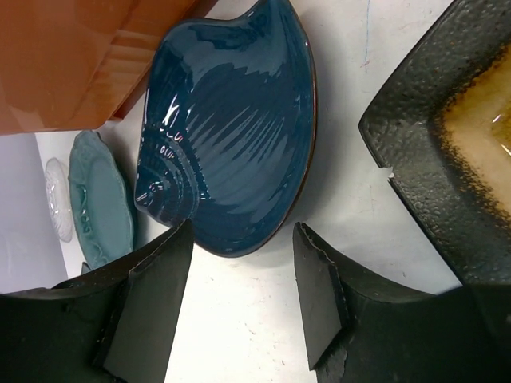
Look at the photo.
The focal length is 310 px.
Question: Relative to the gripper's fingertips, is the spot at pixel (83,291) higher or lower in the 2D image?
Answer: lower

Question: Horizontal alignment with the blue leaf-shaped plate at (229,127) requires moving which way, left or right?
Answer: left

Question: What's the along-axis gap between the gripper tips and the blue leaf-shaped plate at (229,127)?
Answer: about 9.1cm

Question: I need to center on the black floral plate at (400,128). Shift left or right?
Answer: right

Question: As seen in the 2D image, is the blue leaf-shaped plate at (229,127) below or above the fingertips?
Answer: above

